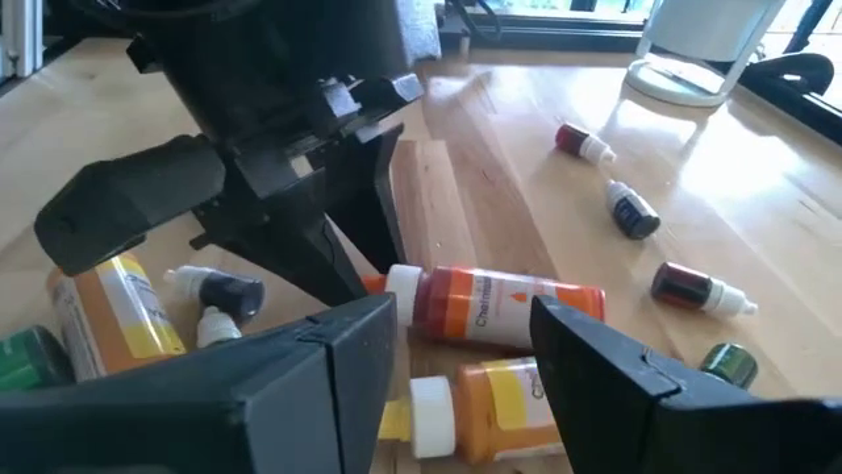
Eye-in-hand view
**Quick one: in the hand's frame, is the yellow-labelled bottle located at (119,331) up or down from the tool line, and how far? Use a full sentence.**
In the tool frame, the up-or-down offset from the tool line to the yellow-labelled bottle located at (119,331) is 1.2 inches down.

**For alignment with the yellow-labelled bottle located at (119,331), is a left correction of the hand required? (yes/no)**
yes

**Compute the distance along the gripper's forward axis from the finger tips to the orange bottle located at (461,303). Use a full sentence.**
In the pointing direction, the distance still to close between the jaws and the orange bottle located at (461,303) is 2.5 inches.

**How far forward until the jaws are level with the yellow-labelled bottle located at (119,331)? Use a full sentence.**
The along-axis distance from the fingertips to the yellow-labelled bottle located at (119,331) works out to 1.5 inches.

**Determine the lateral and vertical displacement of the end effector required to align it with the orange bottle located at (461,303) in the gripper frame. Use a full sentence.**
In the end effector's frame, pointing the fingers straight at the orange bottle located at (461,303) calls for a shift of 0.1 inches right and 1.3 inches down.

